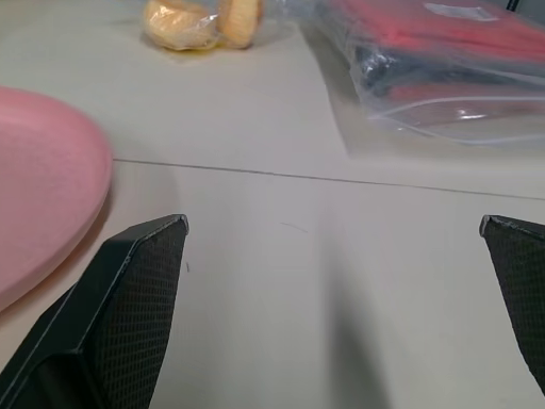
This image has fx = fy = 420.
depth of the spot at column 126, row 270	7cm
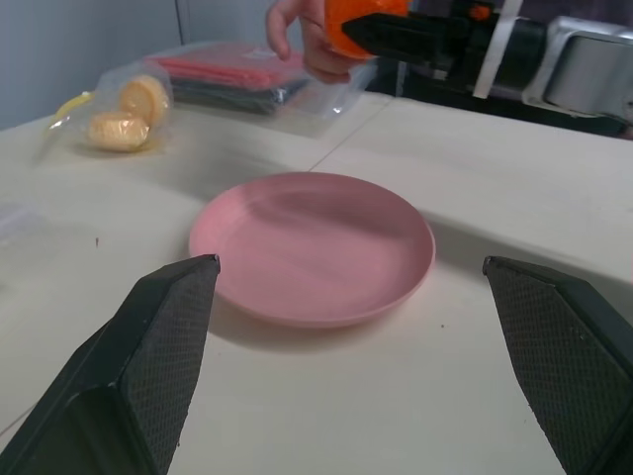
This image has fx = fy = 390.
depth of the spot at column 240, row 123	56cm
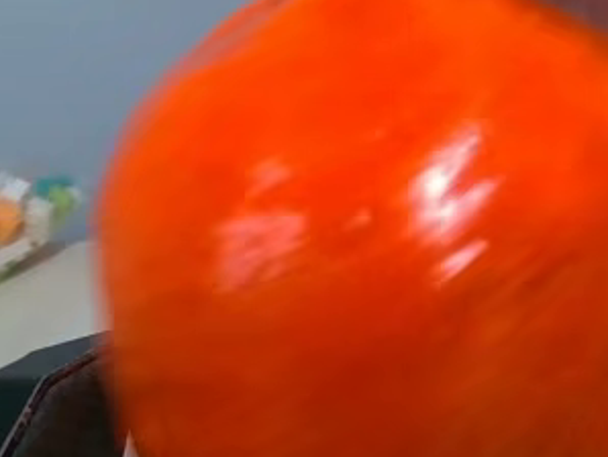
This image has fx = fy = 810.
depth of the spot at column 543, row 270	7cm
